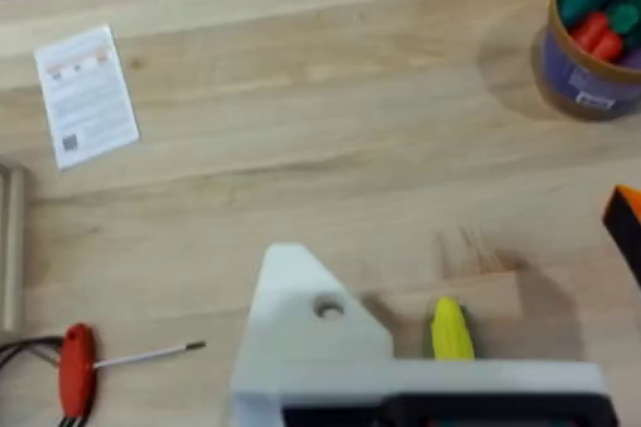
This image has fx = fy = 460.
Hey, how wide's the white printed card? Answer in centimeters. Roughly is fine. 10 cm.
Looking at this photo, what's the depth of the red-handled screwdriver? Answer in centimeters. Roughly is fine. 42 cm.
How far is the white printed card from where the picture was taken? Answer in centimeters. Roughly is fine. 55 cm.
